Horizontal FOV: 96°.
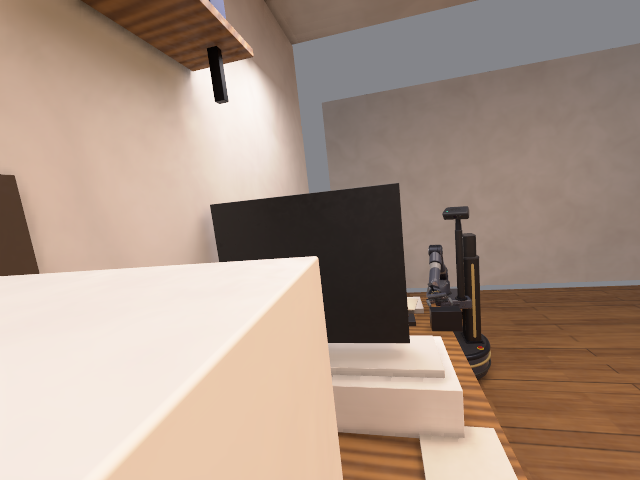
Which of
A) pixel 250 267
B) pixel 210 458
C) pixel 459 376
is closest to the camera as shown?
pixel 210 458

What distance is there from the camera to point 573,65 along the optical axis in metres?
3.666

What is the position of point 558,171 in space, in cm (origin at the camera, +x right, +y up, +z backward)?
(323.3, 92.8, -388.6)

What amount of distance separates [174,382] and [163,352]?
0.017m

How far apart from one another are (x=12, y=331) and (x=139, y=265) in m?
0.866

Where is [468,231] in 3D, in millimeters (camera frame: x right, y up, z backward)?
(2199, 126, -4246)

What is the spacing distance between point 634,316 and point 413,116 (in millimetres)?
3420

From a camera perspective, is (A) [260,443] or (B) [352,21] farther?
(B) [352,21]

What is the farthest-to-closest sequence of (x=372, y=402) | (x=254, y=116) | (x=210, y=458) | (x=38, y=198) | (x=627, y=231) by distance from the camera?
1. (x=627, y=231)
2. (x=254, y=116)
3. (x=372, y=402)
4. (x=38, y=198)
5. (x=210, y=458)

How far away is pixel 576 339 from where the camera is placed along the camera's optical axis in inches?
105.62

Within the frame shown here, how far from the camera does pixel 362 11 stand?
2305mm

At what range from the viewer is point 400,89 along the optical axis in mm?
4130

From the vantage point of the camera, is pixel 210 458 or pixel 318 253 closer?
pixel 210 458

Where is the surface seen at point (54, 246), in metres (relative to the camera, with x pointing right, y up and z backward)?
(-0.595, -0.015, -0.642)

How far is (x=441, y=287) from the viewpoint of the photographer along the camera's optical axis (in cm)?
235.0

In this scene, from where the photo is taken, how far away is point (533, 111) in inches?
151.00

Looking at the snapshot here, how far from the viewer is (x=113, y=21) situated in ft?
2.735

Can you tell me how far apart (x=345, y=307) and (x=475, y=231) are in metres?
3.859

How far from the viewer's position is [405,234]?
4.443 m

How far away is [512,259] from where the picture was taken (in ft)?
13.721

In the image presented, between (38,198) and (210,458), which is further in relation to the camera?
(38,198)

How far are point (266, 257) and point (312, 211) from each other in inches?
10.14

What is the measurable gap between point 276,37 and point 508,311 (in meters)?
3.729
